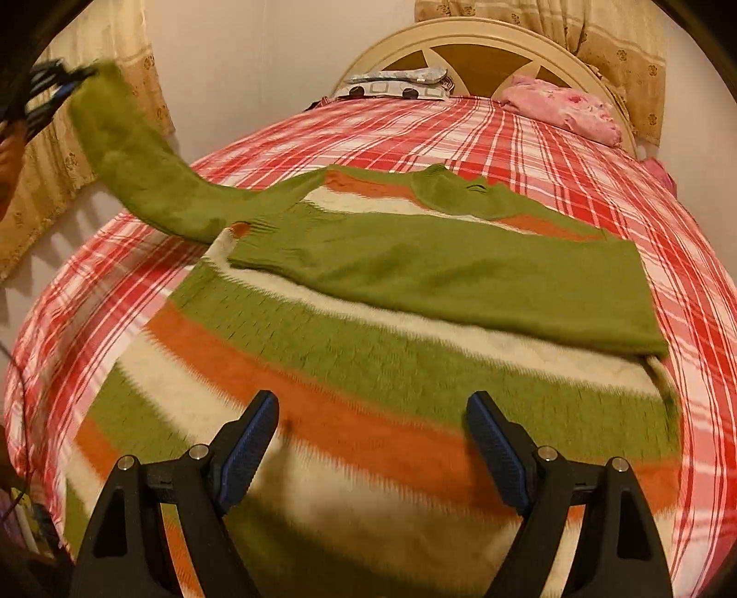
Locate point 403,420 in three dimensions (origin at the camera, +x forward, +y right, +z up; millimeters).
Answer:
(128, 16, -49)

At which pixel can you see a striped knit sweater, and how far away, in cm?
(369, 349), 15.9 cm

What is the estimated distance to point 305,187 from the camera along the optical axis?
312mm

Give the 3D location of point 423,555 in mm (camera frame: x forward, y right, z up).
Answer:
(84, 21, -97)

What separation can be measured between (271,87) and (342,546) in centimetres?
237.1

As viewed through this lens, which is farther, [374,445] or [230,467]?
[374,445]

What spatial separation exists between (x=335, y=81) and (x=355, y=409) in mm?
2039

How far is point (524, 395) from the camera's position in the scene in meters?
0.130

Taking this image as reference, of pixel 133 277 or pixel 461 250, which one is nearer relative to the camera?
pixel 461 250

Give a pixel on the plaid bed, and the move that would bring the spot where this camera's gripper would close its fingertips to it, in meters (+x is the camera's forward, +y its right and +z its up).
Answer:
(553, 152), offset (0.324, 0.406, 0.406)

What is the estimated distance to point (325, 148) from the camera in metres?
0.448

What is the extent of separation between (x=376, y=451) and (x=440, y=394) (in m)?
0.042

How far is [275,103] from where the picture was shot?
1.588 meters

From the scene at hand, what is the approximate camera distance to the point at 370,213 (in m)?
0.247

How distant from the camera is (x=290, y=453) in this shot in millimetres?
121

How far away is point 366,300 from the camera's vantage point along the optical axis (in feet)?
0.600

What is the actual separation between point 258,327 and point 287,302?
0.091 ft

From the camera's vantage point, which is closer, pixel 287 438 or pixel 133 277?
pixel 287 438

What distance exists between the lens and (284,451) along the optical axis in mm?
122
